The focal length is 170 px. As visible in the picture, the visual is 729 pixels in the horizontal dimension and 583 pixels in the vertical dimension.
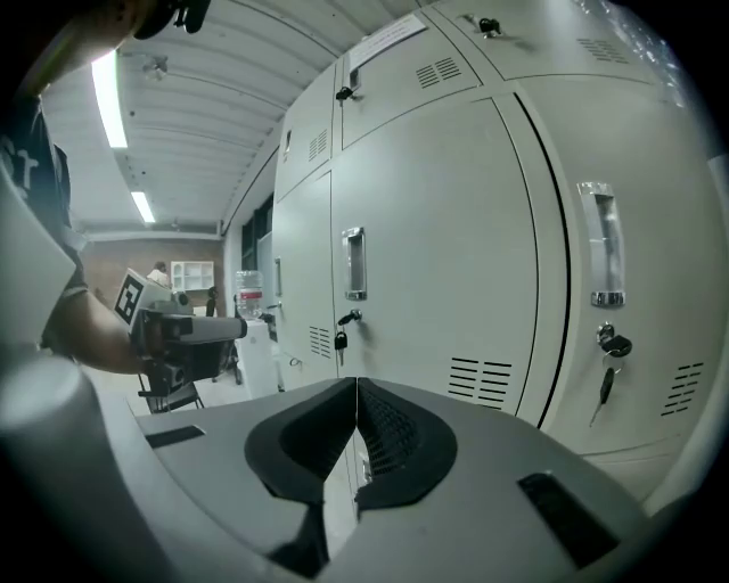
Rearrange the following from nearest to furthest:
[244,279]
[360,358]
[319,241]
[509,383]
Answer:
[509,383] < [360,358] < [319,241] < [244,279]

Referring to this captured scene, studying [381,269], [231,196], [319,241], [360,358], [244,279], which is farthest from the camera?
[231,196]

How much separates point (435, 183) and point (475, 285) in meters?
0.12

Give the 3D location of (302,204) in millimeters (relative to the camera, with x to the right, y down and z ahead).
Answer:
(-138, -210, 363)

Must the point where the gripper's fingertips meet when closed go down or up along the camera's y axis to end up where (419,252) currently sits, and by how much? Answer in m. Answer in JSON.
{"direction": "up", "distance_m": 0.102}

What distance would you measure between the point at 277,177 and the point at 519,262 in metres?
0.66

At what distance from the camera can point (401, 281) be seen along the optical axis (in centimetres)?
20.9

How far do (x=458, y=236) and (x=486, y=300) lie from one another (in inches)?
2.82

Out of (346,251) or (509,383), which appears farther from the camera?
(346,251)

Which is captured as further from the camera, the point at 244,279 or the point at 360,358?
the point at 244,279

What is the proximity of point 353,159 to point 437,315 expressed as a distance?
0.28m

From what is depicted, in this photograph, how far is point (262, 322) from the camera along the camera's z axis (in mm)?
1461

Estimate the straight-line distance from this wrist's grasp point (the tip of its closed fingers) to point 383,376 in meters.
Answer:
0.15

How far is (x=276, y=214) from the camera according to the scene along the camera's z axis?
0.47 m

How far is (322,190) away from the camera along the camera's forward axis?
0.31 m

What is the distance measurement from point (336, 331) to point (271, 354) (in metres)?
1.51

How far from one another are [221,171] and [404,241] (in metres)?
3.20

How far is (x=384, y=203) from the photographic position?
0.22 m

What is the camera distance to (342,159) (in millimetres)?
270

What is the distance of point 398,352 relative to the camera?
0.22 m

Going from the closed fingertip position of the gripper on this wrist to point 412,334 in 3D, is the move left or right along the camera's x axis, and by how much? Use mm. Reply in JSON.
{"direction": "right", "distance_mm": 70}

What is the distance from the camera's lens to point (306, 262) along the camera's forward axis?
357mm

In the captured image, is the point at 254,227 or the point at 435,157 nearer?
the point at 435,157

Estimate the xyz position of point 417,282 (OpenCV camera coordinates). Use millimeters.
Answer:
(65, -13, 196)

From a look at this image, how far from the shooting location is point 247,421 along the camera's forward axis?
0.06m

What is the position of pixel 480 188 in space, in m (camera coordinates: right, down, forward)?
(0.122, -0.109, 0.141)

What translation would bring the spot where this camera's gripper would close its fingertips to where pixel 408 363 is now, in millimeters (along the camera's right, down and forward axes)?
(67, 37, 102)
